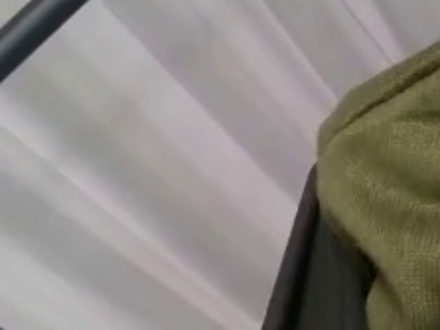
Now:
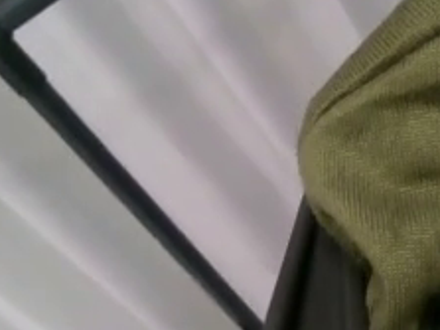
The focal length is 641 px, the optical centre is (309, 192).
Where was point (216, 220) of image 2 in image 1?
out of view
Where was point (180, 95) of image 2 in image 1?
[42, 215]
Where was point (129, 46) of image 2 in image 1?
out of view
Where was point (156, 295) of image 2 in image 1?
out of view
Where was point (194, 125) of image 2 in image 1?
[63, 241]
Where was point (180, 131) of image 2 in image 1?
[50, 250]
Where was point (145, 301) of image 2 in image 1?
out of view
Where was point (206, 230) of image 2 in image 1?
out of view
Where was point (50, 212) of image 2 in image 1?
out of view
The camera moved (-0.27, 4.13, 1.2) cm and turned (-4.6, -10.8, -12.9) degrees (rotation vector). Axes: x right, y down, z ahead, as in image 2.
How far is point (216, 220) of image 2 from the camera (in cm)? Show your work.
In image 1: out of view, so can't triangulate
Depth by eye ≈ 126.9 cm
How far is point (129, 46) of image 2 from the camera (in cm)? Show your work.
In image 1: out of view, so can't triangulate
Depth by eye ≈ 106.9 cm
